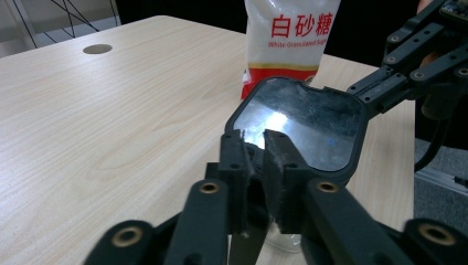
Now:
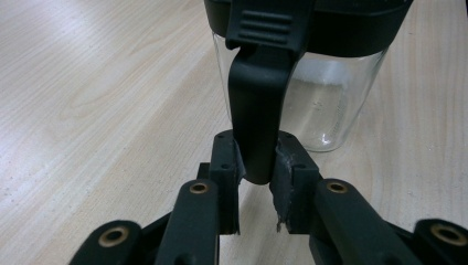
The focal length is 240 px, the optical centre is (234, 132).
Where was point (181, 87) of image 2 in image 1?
[192, 170]
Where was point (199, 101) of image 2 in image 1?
hidden
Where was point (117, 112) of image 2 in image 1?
[136, 181]
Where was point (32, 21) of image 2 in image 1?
[76, 80]
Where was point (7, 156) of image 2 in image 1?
[37, 204]
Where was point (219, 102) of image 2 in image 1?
hidden
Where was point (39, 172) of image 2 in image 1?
[62, 225]
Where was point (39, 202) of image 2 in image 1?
[58, 254]
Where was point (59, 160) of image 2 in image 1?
[81, 217]
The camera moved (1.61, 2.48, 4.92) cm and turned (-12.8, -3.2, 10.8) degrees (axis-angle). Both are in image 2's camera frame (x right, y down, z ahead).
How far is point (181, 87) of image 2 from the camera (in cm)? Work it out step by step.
Match in image 1: (192, 170)
Lens distortion: small
With the camera's turn undone = (192, 170) rotated by (12.8, 3.2, -10.8) degrees = (209, 122)
Disparity in y = 122 - 87 = 35 px
Pixels from centre = 122 - 132 = -10 px
Depth = (focal length * move down - pixels from centre * move ahead) / disparity = (240 * 2.48 - (-10) * 4.92) / 35 = (595.2 - (-49.2)) / 35 = 644.4 / 35 = 18.4 cm
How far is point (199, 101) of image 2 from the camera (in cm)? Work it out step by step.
Match in image 1: hidden, so can't triangulate
Depth by eye ~ 17.4 cm
